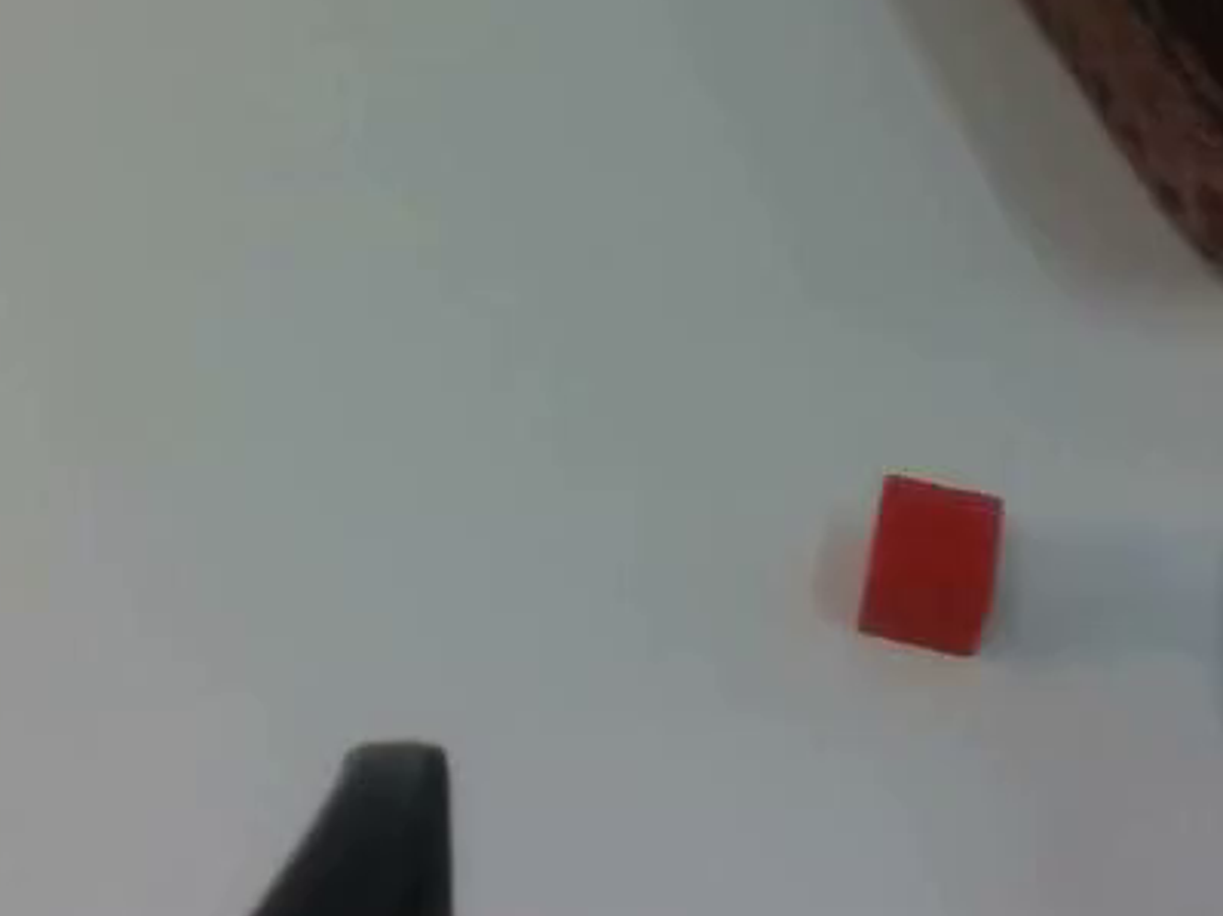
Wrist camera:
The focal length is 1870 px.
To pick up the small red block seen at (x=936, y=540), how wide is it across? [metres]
0.028 m
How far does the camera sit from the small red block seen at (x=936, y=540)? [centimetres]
44.6 cm
